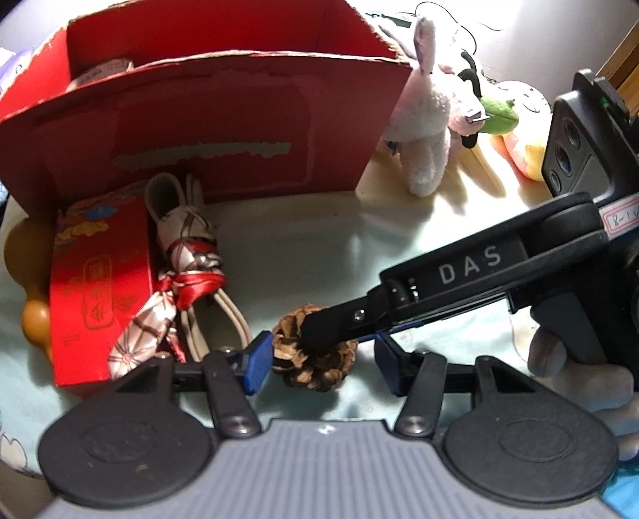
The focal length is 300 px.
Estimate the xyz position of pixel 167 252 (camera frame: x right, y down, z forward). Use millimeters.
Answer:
(-92, -7, 152)

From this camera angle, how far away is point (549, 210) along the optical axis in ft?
0.228

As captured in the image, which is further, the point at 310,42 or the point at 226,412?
the point at 310,42

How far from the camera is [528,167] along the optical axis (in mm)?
310

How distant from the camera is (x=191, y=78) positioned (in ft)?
0.387

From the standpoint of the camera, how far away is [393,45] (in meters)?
0.153

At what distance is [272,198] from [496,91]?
271 millimetres

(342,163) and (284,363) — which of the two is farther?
(342,163)

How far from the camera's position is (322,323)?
0.147 meters

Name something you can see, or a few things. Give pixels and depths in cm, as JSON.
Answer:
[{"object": "red box", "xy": [208, 132], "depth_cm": 15.7}, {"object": "pale cloth", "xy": [303, 248], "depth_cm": 22.5}, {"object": "soft toy", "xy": [427, 119], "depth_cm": 19.6}, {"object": "pinecone", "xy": [315, 360], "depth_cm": 16.1}, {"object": "small red carton", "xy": [100, 291], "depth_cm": 13.8}]

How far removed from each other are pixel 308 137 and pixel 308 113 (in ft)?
0.068

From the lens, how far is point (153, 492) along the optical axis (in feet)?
0.112

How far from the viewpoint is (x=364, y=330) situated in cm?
13.1

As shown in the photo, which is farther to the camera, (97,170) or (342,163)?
(342,163)

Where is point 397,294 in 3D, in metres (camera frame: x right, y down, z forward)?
(0.025, 0.011, 0.107)

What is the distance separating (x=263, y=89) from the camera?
0.460 ft

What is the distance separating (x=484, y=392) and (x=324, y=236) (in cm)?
18.0

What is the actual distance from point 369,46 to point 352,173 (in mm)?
107
